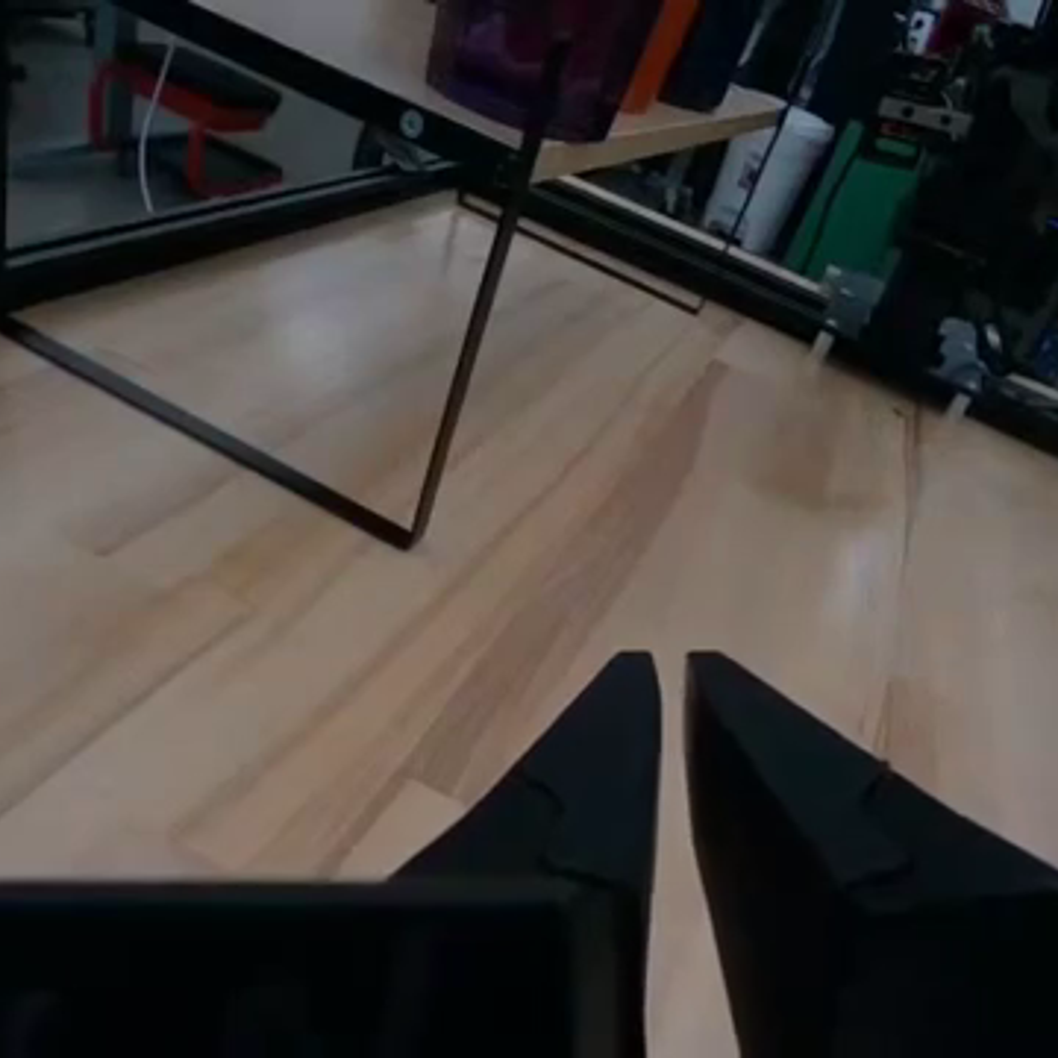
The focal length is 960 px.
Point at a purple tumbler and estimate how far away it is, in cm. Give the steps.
Location: (474, 72)
Edges: (430, 70), (633, 70)
Size in pixels = 633 - 430 = 203 px
True size ~ 6.4 cm
Distance from the camera = focal length * true size / size in pixels = 960 * 6.4 / 203 = 30.3 cm
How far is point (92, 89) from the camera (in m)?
2.811
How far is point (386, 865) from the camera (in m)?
0.238
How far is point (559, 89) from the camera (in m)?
0.266
